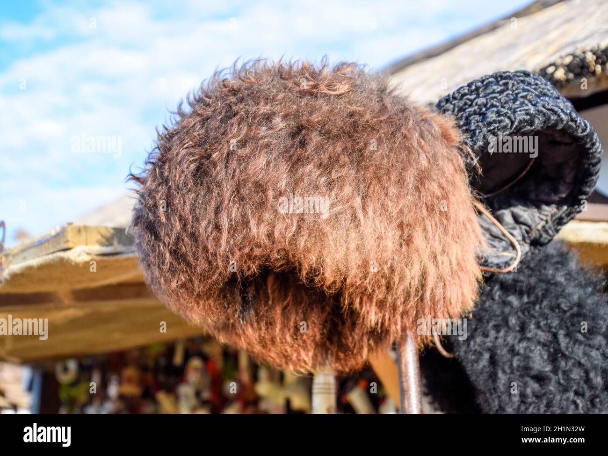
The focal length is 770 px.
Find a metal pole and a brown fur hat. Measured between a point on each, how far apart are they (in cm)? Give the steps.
Metal pole: pixel (409, 377), depth ≈ 76.7 cm
Brown fur hat: pixel (308, 213), depth ≈ 57.5 cm
Offset across the image ≈ 19.0 cm
Depth offset = 76.7 − 57.5 = 19.2 cm
Distance = √(offset across the image² + depth offset²) = √(19.0² + 19.2²) = 27.0 cm
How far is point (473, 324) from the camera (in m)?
0.770
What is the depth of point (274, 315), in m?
0.658
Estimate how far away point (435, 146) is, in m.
0.612
